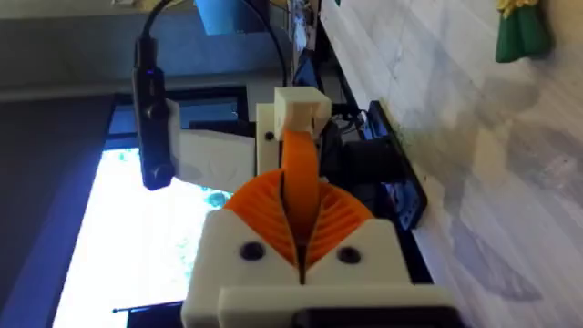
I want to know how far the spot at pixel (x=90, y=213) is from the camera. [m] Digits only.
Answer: 2.68
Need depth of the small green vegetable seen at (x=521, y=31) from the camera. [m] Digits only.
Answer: 0.21
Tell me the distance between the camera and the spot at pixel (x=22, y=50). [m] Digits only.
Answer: 3.05
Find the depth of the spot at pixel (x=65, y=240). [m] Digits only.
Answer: 2.51
